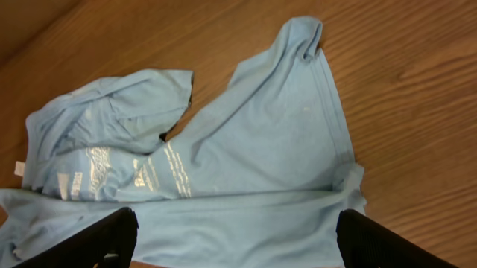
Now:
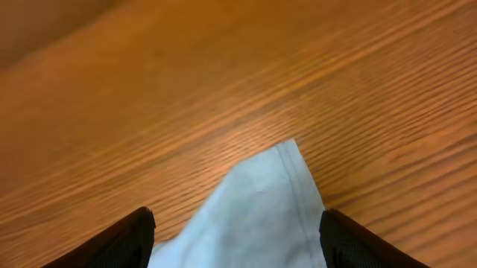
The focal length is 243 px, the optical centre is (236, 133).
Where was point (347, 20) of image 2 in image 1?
out of view
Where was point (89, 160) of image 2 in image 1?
[179, 24]
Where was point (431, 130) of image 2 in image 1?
out of view
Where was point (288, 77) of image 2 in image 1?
out of view
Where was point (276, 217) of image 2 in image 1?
[283, 40]
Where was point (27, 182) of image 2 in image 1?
[144, 40]
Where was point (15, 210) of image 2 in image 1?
[141, 56]
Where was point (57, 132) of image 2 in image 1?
[158, 11]
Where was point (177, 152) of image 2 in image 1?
[228, 13]
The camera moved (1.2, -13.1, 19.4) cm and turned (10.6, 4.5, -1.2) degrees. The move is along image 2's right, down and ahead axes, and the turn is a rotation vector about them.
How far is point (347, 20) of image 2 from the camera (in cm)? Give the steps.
Same point in image 1: out of view, so can't triangulate
Estimated depth ~ 20.3 cm
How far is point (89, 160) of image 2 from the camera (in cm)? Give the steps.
Same point in image 1: (179, 24)
Lens distortion: small
Corrected for the turn = (179, 24) rotated by (-10.6, -4.5, 1.2) degrees = (164, 71)
Shift in y = 71 - 160 = -89 px
Pixels from centre = 71 - 133 = -62 px
Depth = (focal length * move down - pixels from centre * move ahead) / shift = (243 * (-13.1) - (-62) * 19.4) / (-89) = (-3183.3 - (-1202.8)) / (-89) = -1980.5 / (-89) = 22.3 cm
